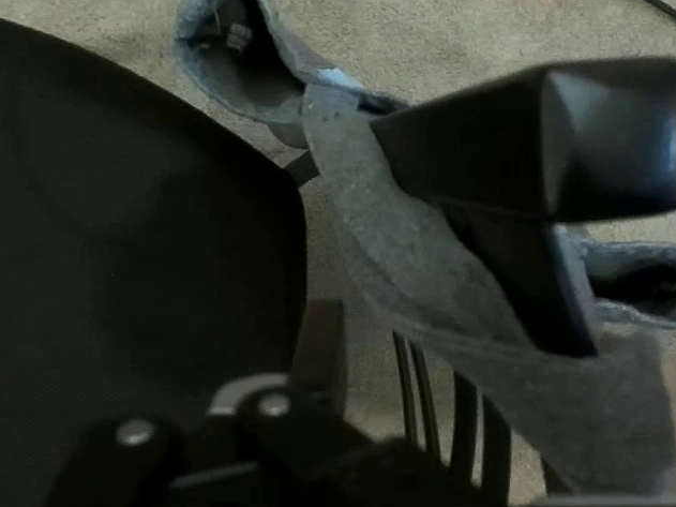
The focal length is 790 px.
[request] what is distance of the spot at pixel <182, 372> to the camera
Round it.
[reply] Close to 57 centimeters.
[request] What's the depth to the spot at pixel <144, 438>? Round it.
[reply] The depth is 11 centimeters.
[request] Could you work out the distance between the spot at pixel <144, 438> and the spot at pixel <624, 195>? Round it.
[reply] 8 centimeters
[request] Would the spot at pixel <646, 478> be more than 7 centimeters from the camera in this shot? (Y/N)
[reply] Y
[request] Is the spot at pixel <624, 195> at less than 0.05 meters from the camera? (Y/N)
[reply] N
